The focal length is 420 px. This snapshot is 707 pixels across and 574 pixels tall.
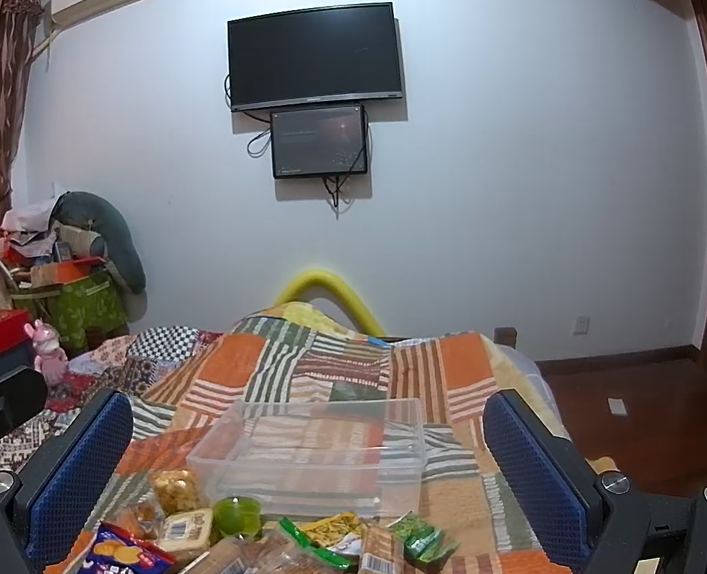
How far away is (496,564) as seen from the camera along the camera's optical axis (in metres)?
0.305

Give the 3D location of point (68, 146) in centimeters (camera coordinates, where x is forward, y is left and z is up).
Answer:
(172.7, 148.8, 75.2)

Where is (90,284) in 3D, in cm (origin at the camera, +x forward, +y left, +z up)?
(159.9, 117.4, 0.9)

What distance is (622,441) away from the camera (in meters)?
1.277

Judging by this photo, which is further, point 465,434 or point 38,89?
point 38,89

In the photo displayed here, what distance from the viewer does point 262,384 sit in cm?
83.7

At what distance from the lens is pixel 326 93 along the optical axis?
1565mm

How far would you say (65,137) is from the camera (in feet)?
5.632

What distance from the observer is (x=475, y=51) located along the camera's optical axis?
155.0 centimetres

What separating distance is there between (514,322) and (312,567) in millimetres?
1738

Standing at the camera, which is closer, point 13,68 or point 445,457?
point 445,457

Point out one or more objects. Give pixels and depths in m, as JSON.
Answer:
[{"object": "small green cup", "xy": [237, 516], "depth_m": 0.357}]

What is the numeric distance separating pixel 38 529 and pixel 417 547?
1.136 feet

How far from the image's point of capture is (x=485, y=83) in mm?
1585

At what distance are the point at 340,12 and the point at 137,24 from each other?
3.418ft

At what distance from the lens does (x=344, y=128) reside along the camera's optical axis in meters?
1.594

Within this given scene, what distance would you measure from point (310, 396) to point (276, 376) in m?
0.107
